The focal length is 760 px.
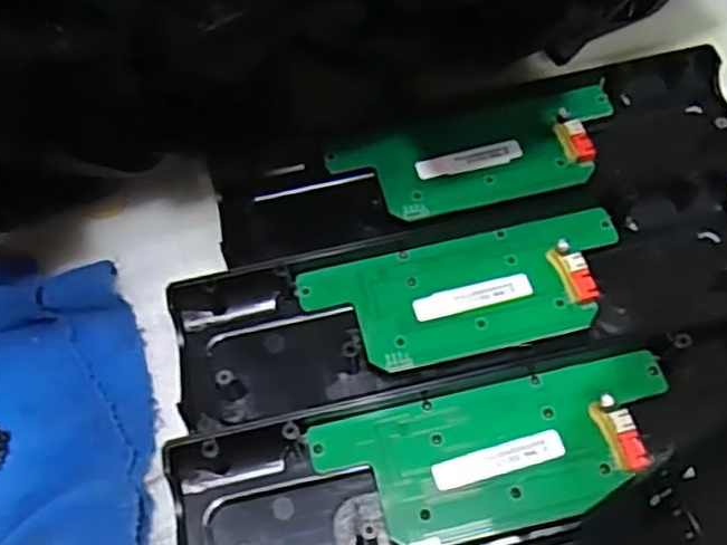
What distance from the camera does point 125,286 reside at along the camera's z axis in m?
0.335

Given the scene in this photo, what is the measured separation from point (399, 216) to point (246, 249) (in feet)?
0.230

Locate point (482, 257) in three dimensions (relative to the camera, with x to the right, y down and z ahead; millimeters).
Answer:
(52, -7, 331)

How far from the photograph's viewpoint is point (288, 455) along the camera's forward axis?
0.976ft

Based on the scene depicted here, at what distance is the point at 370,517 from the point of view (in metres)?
0.283

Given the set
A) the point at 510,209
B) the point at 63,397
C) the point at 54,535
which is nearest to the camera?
the point at 54,535

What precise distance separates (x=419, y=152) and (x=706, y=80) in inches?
5.66

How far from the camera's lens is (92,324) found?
1.067 ft

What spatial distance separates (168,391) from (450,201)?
5.83 inches

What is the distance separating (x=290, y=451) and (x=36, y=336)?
4.77 inches

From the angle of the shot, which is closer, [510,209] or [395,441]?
[395,441]

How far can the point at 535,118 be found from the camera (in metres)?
0.368

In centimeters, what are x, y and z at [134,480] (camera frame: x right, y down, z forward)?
(-8.8, 8.0, 29.0)

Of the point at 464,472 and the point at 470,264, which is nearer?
the point at 464,472

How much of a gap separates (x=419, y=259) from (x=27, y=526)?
0.185 meters

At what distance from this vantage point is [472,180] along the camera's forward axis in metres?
0.350

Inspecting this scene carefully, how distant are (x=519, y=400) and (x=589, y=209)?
97 mm

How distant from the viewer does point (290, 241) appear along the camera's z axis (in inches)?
13.51

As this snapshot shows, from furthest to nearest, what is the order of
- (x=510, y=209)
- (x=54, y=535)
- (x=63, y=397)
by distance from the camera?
(x=510, y=209)
(x=63, y=397)
(x=54, y=535)

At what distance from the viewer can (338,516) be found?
0.933 feet

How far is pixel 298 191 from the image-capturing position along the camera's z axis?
35.5 centimetres

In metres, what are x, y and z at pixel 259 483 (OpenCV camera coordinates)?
(-0.040, 0.081, 0.291)
